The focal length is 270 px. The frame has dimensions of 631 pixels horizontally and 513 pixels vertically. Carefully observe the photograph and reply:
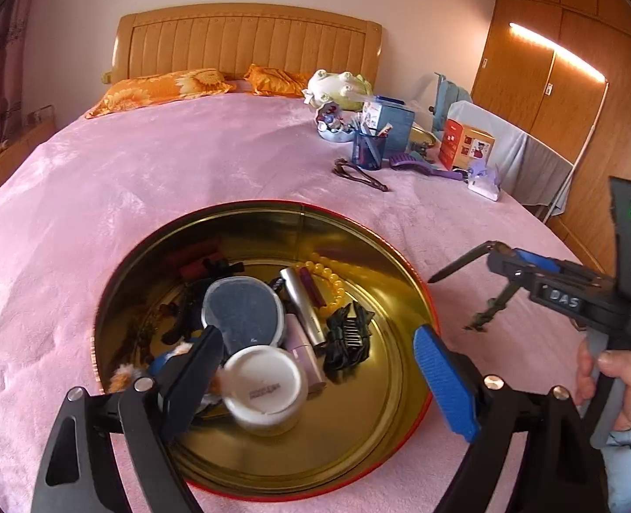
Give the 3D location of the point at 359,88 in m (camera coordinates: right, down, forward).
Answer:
(0.205, -0.794, 1.083)

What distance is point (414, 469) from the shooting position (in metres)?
0.16

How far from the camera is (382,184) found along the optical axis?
549 millimetres

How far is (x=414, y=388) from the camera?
0.19m

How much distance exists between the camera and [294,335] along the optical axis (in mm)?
231

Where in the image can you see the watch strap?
(491, 310)

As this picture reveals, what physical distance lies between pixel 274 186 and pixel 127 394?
43.4 centimetres

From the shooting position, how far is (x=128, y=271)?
193mm

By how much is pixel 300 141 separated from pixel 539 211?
1772mm

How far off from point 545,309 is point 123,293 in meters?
0.61

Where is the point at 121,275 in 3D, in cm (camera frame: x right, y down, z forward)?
(-16.3, 1.6, 18.3)

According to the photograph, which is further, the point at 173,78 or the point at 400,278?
the point at 173,78

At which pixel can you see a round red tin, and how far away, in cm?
(408, 273), 23.0 cm

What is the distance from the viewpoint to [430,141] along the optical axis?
96.4cm

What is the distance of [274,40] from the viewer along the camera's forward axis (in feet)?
4.13

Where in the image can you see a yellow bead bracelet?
(329, 277)

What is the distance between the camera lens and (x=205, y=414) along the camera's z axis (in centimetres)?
17.7

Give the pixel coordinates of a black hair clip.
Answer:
(349,334)

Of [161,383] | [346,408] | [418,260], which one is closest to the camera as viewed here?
[161,383]

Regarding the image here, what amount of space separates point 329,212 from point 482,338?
252 mm
